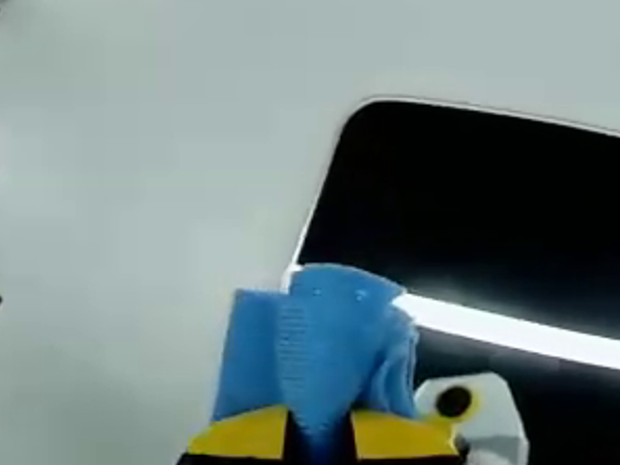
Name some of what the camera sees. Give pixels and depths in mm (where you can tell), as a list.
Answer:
- blue cleaning cloth (314, 340): 112 mm
- mirror (585, 267)

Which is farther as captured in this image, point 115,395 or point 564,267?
point 115,395

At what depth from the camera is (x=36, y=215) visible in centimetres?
22.6

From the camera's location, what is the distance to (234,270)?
0.171 metres

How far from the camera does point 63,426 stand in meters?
0.167

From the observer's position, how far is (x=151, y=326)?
0.568 ft

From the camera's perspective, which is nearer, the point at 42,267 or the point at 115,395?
the point at 115,395

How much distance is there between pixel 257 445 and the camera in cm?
8.9

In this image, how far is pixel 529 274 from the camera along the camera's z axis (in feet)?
0.429

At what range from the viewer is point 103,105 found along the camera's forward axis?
244 millimetres

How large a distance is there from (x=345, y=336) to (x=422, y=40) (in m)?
0.144

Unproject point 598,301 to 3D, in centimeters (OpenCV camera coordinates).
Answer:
(9.3, 2.3, 12.0)

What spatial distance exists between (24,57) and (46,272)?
10.22 inches

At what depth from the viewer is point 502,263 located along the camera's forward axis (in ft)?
0.443

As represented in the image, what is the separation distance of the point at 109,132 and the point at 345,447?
0.212 metres

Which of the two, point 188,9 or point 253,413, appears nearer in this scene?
point 253,413

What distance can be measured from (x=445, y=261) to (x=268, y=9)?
0.177 metres

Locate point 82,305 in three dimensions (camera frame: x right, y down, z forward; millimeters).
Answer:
(-109, 36, 189)
